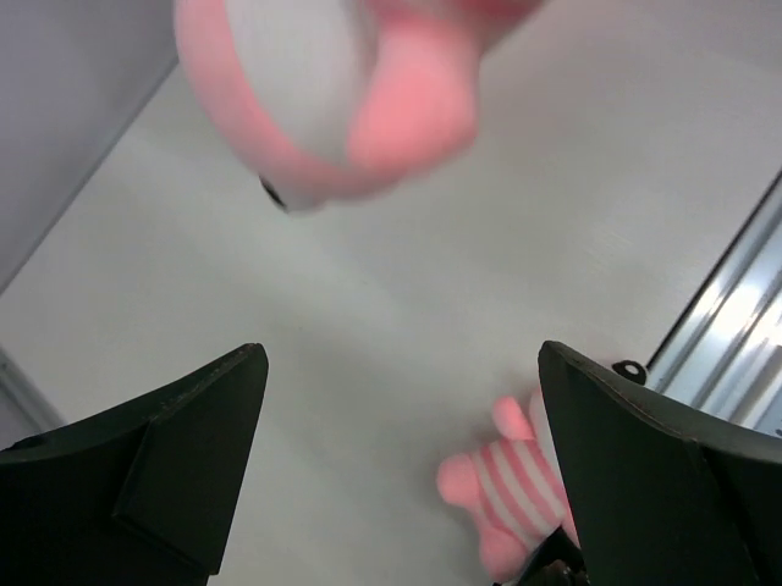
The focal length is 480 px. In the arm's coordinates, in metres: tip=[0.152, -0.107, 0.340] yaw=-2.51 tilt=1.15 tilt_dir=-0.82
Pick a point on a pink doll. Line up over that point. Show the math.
Pink doll: at (506, 482)
Going straight down, the gripper lands at: (492, 401)
Gap right in the image: about 0.013 m
Gap up in the image: about -0.067 m
Image right, in the arm's axes = (cos(yaw), sin(yaw)) = (cos(-2.51), sin(-2.51)) = (-0.807, -0.590)
Image up, in the arm's axes = (-sin(yaw), cos(yaw)) = (0.590, -0.807)
Move = gap right * image right + gap up * image up = 0.013 * (-0.807, -0.590) + (-0.067) * (0.590, -0.807) = (-0.050, 0.046) m
New position = tip + move = (0.152, -0.107) + (-0.050, 0.046) = (0.102, -0.061) m
Length of the move = sqrt((-0.050)^2 + 0.046^2) = 0.068 m
Lined up before moving (within 0.02 m)? 0.068 >= 0.02, so no
